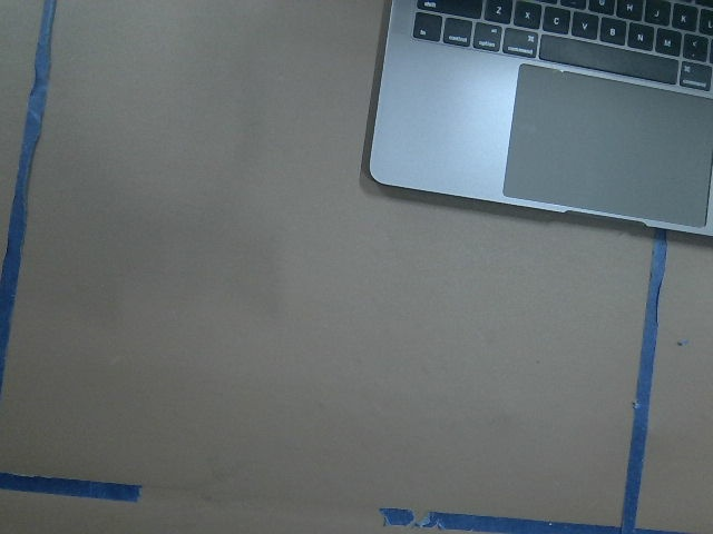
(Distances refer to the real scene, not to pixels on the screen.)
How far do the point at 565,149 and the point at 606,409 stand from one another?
6.68 inches

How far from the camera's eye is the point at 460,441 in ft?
1.065

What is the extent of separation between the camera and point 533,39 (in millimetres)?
330

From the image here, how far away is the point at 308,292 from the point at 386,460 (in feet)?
0.376

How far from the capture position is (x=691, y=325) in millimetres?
339

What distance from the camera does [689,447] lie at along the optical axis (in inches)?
13.26

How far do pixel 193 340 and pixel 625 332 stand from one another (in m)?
0.274

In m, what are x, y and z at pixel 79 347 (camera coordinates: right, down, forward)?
(-0.165, 0.046, 0.308)

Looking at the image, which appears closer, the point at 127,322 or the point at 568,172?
the point at 127,322

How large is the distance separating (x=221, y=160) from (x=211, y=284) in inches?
2.99

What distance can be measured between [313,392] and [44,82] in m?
0.248

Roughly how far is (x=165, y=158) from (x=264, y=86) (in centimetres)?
7.5

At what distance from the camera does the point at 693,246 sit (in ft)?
1.118

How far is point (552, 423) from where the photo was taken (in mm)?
330

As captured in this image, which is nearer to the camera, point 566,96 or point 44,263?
point 44,263

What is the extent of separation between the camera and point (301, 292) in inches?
12.58

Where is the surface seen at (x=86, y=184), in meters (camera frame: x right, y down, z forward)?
(-0.163, -0.052, 0.311)

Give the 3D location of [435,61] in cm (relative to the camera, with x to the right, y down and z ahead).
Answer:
(4.9, -13.1, 32.6)

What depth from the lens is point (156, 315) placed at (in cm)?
31.2

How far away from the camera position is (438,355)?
32.5cm
